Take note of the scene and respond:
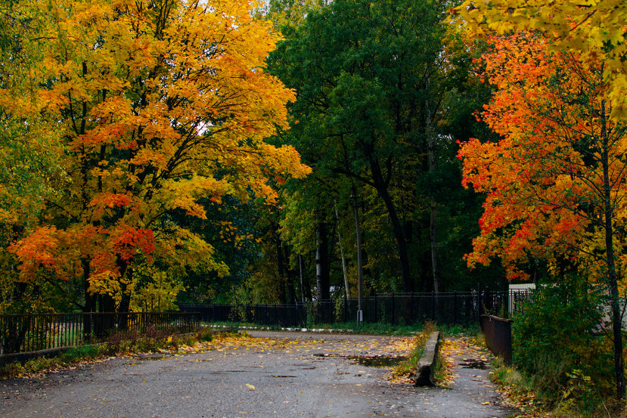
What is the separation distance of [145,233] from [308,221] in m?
22.2

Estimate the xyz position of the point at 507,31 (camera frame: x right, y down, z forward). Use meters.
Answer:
(1.56, -1.43, 5.49)

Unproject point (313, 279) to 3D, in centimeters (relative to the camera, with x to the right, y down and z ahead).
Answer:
(-1, 591, 5776)

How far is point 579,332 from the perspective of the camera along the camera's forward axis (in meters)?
11.3

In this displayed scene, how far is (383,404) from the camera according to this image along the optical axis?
10399 millimetres

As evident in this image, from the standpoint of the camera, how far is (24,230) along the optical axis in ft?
58.0

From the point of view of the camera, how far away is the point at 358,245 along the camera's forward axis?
113ft

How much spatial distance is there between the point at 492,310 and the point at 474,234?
16.3ft

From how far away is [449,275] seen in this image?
141ft

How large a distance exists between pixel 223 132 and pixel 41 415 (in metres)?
13.3

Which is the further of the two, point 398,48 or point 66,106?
point 398,48

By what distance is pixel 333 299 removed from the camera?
38.6 m

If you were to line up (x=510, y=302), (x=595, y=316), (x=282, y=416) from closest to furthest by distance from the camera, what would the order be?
(x=282, y=416), (x=595, y=316), (x=510, y=302)

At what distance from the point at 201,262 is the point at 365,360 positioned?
23.3 ft

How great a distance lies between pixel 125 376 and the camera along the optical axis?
13.5 meters

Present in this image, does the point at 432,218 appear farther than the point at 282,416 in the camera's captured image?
Yes

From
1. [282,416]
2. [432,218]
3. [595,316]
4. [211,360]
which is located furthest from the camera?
[432,218]

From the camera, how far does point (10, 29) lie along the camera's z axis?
40.8 feet

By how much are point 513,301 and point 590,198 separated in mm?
12577

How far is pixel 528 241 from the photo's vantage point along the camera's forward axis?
66.2ft

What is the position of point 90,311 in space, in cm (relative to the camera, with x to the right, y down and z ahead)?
(-658, 303, 2020)

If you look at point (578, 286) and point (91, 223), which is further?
point (91, 223)

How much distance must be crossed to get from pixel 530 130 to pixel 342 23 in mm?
19547
